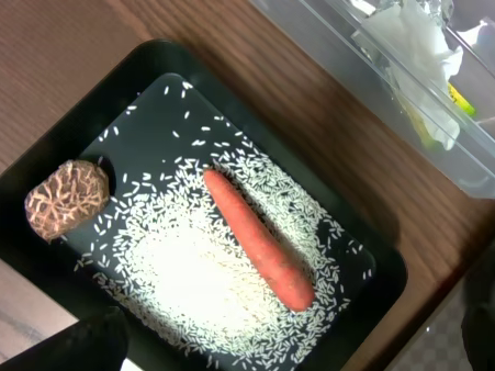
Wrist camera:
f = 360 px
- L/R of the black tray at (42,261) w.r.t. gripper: left
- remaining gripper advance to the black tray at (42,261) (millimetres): 143
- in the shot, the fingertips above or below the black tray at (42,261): below
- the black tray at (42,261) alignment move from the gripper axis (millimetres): left by 188, down by 85
